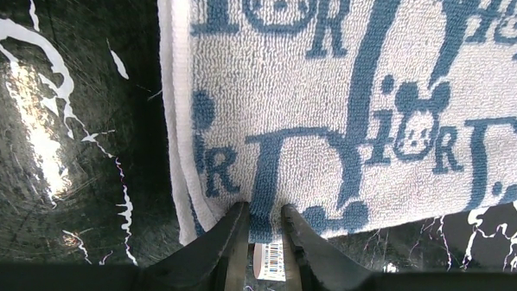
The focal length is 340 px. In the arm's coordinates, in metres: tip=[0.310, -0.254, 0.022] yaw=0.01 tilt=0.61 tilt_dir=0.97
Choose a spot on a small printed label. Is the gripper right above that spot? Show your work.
Small printed label: at (268, 259)
Going straight down, the gripper lands at: (263, 215)
Error right in the image ≈ 0.004 m
Error up in the image ≈ -0.026 m
Image right, in the arm's axes = (cos(yaw), sin(yaw)) = (cos(0.01), sin(0.01)) = (1.000, 0.010)
Image up, in the arm's axes = (-sin(yaw), cos(yaw)) = (-0.010, 1.000)
Move = error right × image right + error up × image up = 0.004 × (1.000, 0.010) + (-0.026) × (-0.010, 1.000) = (0.004, -0.026) m
Target = tip + move = (0.310, -0.254) + (0.004, -0.026) = (0.314, -0.280) m
Distance to move = √(0.004² + (-0.026)²) = 0.026 m
Lined up (within 0.02 m)? 0.026 ≥ 0.02, so no
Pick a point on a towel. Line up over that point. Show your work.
Towel: at (361, 90)
Going straight down, the gripper lands at: (263, 215)
Error right in the image ≈ 0.040 m
Error up in the image ≈ 0.054 m
Image right, in the arm's axes = (cos(yaw), sin(yaw)) = (cos(0.01), sin(0.01)) = (1.000, 0.010)
Image up, in the arm's axes = (-sin(yaw), cos(yaw)) = (-0.010, 1.000)
Move = error right × image right + error up × image up = 0.040 × (1.000, 0.010) + 0.054 × (-0.010, 1.000) = (0.039, 0.054) m
Target = tip + move = (0.310, -0.254) + (0.039, 0.054) = (0.349, -0.200) m
Distance to move = √(0.039² + 0.054²) = 0.067 m
Lined up before moving (within 0.02 m)? 0.067 ≥ 0.02, so no
